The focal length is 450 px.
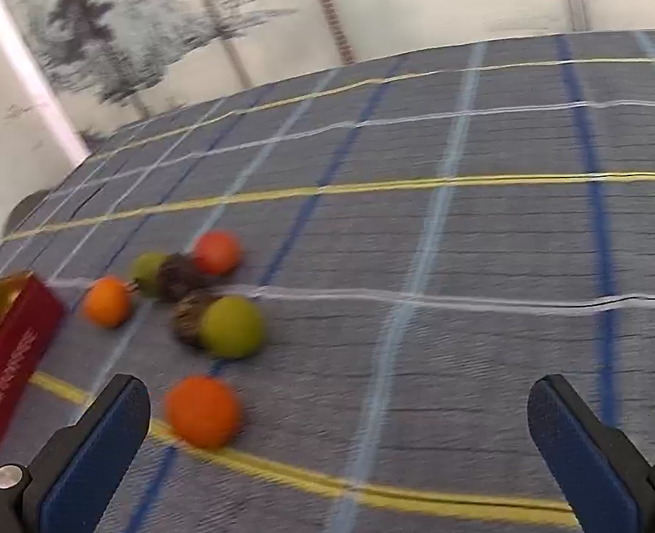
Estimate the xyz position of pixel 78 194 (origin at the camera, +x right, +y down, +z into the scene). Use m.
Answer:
(-0.397, -0.110, 0.638)

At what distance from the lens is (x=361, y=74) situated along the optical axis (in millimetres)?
547

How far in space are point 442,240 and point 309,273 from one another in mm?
86

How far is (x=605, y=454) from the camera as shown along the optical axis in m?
0.069

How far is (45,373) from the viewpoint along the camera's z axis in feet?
1.047

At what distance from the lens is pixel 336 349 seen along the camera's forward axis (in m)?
0.236

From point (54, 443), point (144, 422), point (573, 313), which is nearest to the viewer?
point (54, 443)

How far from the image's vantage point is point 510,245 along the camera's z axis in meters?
0.243

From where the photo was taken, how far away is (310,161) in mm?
406

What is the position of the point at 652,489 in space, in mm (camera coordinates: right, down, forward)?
(56, 40, 57)

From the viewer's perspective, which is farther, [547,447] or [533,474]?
[533,474]

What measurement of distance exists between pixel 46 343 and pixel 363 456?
1.023 ft

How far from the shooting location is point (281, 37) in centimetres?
101.9

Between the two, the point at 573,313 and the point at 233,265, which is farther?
the point at 233,265

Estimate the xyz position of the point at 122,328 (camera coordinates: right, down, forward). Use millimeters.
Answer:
(-158, 49, 323)

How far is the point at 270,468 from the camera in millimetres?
196

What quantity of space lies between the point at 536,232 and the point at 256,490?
0.203 metres

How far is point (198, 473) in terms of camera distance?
20.6cm

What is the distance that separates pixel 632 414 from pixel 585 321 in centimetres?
5.4

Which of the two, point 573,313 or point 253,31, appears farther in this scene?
point 253,31

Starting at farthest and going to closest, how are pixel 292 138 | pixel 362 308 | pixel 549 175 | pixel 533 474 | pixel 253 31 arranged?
pixel 253 31 → pixel 292 138 → pixel 549 175 → pixel 362 308 → pixel 533 474

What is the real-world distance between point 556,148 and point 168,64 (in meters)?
1.377

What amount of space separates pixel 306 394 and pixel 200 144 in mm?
442
